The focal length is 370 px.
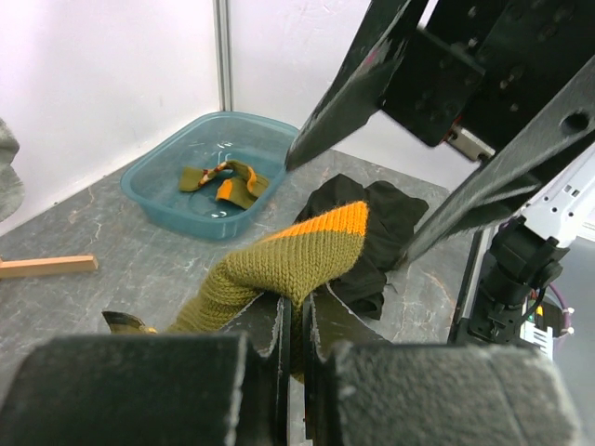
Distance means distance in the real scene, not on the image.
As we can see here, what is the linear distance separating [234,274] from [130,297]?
0.495m

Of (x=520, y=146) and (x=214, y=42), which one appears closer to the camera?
(x=520, y=146)

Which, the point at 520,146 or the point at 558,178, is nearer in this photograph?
the point at 520,146

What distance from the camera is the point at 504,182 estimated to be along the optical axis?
0.137 metres

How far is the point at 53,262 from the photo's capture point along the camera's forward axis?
0.538 metres

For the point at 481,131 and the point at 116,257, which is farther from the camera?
the point at 116,257

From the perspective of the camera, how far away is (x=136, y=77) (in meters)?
0.746

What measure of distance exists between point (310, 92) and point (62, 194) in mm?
581

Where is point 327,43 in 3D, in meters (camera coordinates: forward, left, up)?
(0.802, -0.055, 0.402)

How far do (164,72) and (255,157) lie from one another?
0.274m

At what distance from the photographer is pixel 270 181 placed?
0.737 m

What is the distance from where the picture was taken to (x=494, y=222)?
0.173 m

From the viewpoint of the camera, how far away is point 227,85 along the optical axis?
0.986 metres

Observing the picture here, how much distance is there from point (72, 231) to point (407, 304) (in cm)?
57.3

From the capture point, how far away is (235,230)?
24.51 inches

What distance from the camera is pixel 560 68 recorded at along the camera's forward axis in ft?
0.468

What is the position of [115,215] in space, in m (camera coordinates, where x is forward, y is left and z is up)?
(0.658, 0.340, 0.017)

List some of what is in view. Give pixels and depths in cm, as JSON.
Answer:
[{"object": "olive-orange sock", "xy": [297, 251], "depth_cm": 10.5}]
